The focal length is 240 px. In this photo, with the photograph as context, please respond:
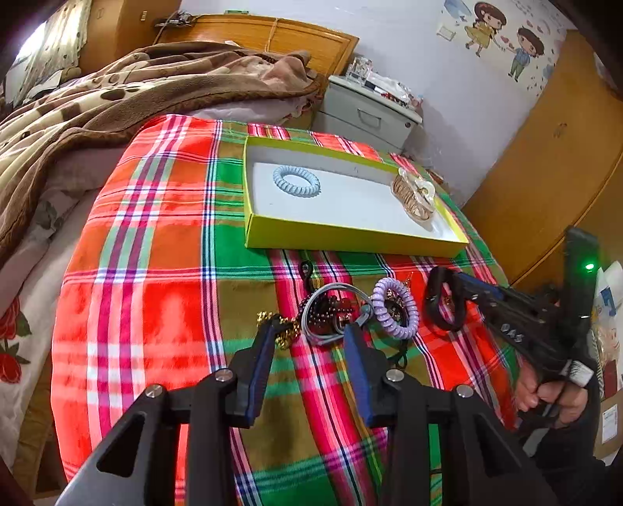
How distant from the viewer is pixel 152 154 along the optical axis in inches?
8.49

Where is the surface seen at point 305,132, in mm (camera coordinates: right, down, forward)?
(-5, -234, 369)

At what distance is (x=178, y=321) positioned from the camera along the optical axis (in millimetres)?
132

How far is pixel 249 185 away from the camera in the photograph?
0.236m

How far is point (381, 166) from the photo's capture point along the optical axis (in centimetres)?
32.1

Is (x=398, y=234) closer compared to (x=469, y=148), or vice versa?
(x=398, y=234)

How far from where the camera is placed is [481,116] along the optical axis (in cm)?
90.0

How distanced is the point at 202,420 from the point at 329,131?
1.033 m

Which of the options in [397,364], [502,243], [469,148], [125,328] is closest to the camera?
[125,328]

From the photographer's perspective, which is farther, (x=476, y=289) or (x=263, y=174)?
(x=263, y=174)

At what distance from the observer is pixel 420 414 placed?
2.22 inches

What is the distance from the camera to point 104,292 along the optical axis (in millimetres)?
119

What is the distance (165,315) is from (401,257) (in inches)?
8.98

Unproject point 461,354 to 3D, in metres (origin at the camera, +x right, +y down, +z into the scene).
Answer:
(0.154, 0.086, 0.192)

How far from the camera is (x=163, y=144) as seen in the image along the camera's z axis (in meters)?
0.235

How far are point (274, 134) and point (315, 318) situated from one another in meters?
0.312

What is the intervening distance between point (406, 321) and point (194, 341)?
16.2 centimetres

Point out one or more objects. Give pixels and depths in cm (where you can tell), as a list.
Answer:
- plaid cloth (155,272): 14.4 cm
- yellow box (350,237): 20.2 cm
- grey nightstand (366,113): 78.2 cm
- headboard (272,35)
- purple coil band (395,313)
